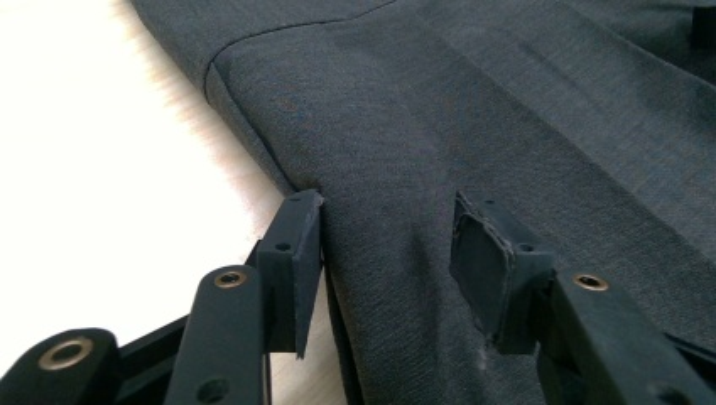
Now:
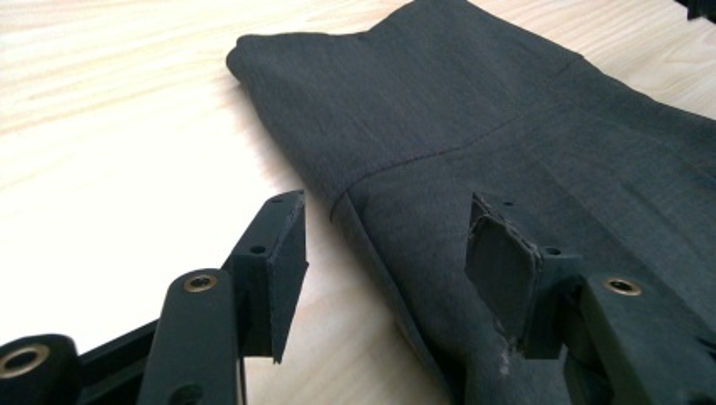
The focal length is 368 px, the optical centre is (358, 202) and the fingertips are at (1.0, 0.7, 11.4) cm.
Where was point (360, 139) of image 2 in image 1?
[234, 16]
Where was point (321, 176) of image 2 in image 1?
[191, 54]
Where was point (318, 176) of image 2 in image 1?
[188, 56]
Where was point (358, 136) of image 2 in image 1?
[233, 15]
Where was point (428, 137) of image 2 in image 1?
[309, 10]
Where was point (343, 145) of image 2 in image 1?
[214, 23]
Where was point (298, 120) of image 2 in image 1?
[171, 8]
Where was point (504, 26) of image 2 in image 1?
out of view
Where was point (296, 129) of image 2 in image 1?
[169, 16]
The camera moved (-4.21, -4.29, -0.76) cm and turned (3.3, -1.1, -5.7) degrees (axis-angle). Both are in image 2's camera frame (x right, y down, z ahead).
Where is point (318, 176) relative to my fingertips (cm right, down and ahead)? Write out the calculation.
In image 1: (188, 56)
Lens distortion: small
Corrected for the turn = (188, 56) rotated by (-3.3, 1.1, 5.7) degrees = (214, 66)
Shift in y = 66 - 176 = -110 px
Pixels from centre = 66 - 202 = -136 px
Depth = (focal length * move down - pixels from centre * move ahead) / shift = (368 * (-4.29) - (-136) * (-0.76)) / (-110) = (-1578.72 - 103.36) / (-110) = -1682.08 / (-110) = 15.3 cm
Right of the camera = (x - centre x) * depth / focal length = (318 - 358) * 15.3 / 368 = -1.7 cm
Down from the camera = (y - centre y) * depth / focal length = (176 - 202) * 15.3 / 368 = -1.1 cm
From the fingertips = (right, down, depth) - fingertips = (-1.7, -1.1, 15.3) - (1.0, 0.7, 11.4) = (-2.7, -1.8, 3.9) cm
Between the fingers? no
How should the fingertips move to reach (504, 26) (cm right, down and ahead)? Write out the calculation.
In image 1: out of view, so can't triangulate
Depth ~ 28.9 cm
Right of the camera ~ 11.6 cm
Down from the camera ~ -14.0 cm
From the fingertips = (right, down, depth) - fingertips = (11.6, -14.0, 28.9) - (1.0, 0.7, 11.4) = (10.6, -14.7, 17.5) cm
Between the fingers? no
